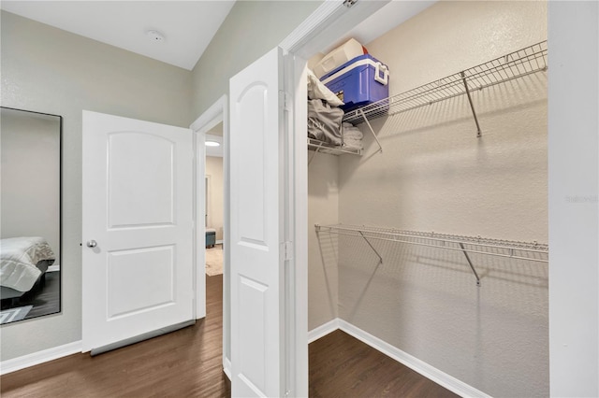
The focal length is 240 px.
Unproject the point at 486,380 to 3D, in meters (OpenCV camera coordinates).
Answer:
(1.14, 1.11, 1.44)

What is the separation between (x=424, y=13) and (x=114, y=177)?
2.78m

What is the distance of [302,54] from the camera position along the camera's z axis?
4.01 ft

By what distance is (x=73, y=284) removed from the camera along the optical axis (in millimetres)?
2006

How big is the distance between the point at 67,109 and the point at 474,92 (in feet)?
10.2

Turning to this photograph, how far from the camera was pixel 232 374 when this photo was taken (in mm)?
1432

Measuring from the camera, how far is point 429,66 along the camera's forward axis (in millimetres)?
1715

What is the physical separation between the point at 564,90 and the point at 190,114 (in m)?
2.81

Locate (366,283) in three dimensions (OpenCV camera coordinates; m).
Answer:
(0.59, 0.75, 2.09)

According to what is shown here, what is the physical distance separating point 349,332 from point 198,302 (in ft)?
5.15

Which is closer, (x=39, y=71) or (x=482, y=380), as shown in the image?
(x=482, y=380)

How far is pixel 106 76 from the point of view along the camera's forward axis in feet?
7.02

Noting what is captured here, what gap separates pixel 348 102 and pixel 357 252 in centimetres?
129

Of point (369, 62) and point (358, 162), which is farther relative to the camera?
point (358, 162)

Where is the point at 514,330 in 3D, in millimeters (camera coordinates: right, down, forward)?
(1227, 751, 1352)

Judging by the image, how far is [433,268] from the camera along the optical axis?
1.68 m

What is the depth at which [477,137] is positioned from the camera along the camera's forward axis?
149cm

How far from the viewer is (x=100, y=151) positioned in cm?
201

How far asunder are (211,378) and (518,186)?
233 centimetres

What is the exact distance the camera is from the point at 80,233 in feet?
6.69
